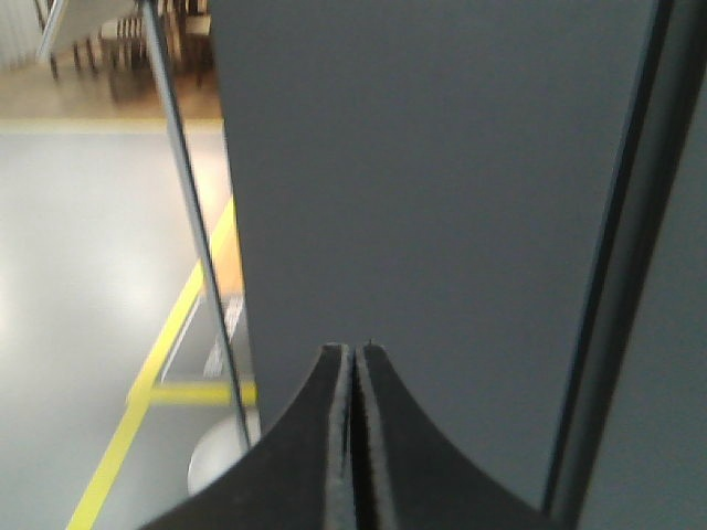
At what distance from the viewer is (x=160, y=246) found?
2.20m

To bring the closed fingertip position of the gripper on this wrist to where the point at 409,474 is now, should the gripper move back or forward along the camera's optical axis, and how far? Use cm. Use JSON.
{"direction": "back", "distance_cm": 5.0}

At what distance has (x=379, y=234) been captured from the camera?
562 mm

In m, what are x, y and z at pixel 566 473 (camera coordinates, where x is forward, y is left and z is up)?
(0.734, -0.285, -0.299)

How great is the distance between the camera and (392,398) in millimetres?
92

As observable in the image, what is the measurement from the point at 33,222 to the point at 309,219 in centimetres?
234.9

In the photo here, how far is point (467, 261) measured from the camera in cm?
57.3

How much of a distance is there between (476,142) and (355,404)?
447 millimetres

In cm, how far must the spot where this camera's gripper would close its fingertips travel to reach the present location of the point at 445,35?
41.6

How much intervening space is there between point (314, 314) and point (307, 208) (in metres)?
0.13

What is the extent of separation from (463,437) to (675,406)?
0.25 m

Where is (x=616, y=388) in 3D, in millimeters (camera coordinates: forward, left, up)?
(647, -311, -163)

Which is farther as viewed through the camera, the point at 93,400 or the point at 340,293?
the point at 93,400

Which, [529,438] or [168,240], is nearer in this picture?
[529,438]

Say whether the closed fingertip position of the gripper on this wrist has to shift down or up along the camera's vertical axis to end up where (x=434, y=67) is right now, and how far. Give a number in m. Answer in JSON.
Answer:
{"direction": "up", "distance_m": 0.190}

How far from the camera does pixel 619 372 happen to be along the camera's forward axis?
2.093 feet

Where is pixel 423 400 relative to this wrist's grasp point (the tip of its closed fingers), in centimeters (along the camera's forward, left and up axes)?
(54.5, -8.7, -15.4)

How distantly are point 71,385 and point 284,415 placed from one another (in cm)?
169.9

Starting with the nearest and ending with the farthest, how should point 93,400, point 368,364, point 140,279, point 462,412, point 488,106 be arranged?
1. point 368,364
2. point 488,106
3. point 462,412
4. point 93,400
5. point 140,279

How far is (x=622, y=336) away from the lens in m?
0.62

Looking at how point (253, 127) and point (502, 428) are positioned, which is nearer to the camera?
point (253, 127)

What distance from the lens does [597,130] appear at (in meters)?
0.50

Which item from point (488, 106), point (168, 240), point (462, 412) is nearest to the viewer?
point (488, 106)

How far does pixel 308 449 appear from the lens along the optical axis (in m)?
0.08

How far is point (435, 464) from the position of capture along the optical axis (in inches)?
2.89

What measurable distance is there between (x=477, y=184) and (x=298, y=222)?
0.18 m

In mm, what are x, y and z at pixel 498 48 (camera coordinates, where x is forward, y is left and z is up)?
(472, -126, 174)
